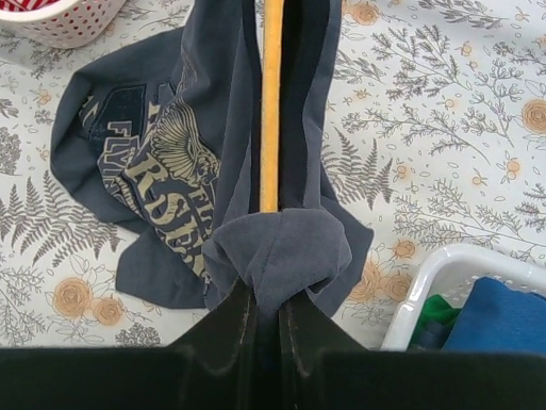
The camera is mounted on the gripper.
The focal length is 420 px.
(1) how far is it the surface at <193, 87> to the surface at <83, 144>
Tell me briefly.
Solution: Roughly 170 millimetres in a straight line.
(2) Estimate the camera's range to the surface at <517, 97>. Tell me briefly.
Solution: Depth: 455 millimetres.
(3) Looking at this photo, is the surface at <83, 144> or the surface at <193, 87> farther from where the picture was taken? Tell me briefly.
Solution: It's the surface at <83, 144>.
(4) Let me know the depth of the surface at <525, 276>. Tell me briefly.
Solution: It's 310 millimetres away.
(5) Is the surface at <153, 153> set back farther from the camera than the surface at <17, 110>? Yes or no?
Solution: no
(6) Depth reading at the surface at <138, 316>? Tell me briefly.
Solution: The surface at <138, 316> sits about 412 millimetres away.
